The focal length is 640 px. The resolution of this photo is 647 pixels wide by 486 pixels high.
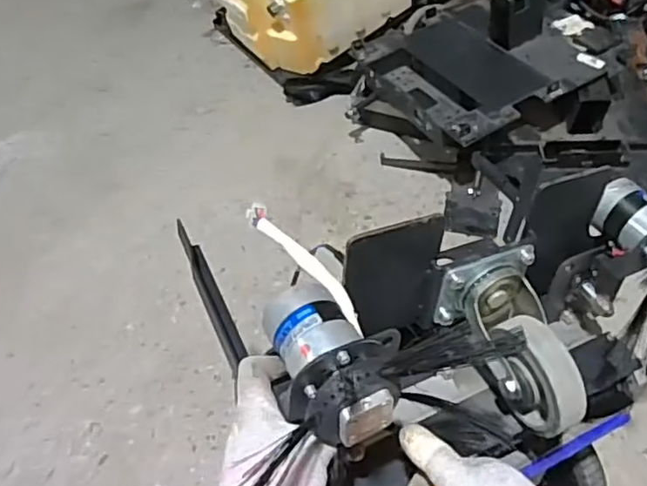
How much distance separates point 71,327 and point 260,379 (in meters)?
0.79

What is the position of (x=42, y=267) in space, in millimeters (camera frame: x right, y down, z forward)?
(-532, 45, 1256)

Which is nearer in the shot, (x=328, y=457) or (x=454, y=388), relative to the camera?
(x=328, y=457)

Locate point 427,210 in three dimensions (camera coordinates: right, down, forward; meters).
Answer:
(0.216, -0.068, 1.286)

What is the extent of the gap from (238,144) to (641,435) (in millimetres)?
987

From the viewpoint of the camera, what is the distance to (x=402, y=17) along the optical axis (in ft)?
5.15

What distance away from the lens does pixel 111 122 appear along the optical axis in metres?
1.56

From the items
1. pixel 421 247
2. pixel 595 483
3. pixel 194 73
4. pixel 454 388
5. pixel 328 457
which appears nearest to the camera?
pixel 328 457

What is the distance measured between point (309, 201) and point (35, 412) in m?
0.62

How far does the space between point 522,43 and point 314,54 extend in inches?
19.40

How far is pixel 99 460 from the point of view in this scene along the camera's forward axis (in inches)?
39.36

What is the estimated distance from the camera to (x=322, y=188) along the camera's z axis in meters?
1.34

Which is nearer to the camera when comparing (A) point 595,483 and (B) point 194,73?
(A) point 595,483

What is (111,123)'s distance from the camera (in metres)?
1.56

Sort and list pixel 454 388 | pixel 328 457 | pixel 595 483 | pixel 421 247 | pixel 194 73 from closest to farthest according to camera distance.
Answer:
pixel 328 457 < pixel 421 247 < pixel 454 388 < pixel 595 483 < pixel 194 73

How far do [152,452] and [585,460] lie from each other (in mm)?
628

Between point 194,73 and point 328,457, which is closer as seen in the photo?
point 328,457

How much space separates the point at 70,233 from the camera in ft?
4.32

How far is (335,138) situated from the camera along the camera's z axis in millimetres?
1433

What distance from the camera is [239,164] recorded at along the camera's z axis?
1.41 m

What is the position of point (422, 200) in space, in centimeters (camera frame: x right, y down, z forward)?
(20.8, -8.9, 129.6)

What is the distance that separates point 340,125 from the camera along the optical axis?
1.47 metres

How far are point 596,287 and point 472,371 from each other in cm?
15.5
